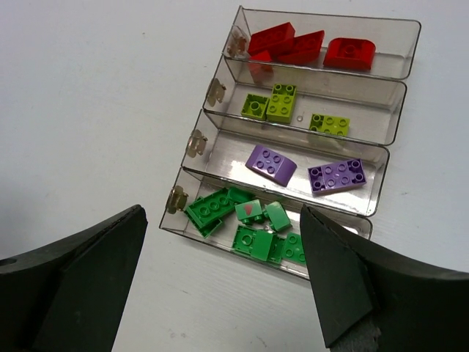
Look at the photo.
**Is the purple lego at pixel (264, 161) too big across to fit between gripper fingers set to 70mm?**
No.

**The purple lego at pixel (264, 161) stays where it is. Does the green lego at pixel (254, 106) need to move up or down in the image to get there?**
Down.

